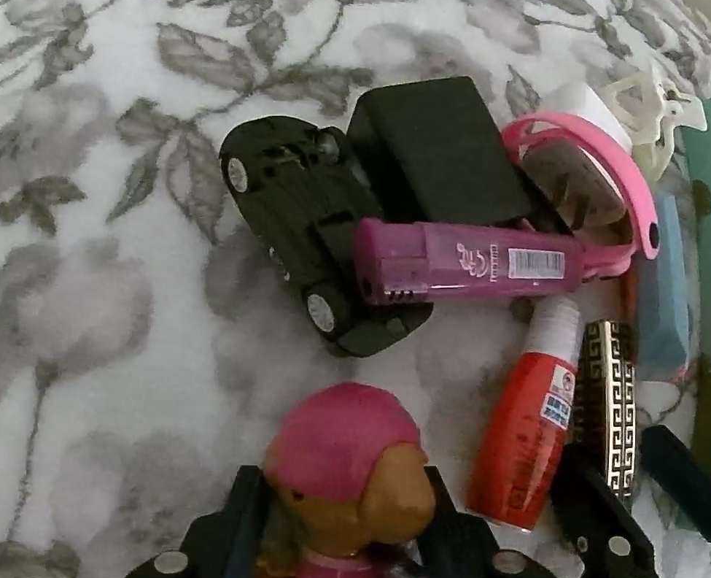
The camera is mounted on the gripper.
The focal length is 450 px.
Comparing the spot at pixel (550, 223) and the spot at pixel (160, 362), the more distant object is the spot at pixel (550, 223).
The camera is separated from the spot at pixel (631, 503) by 137 millimetres.
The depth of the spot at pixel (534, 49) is 197 millimetres.
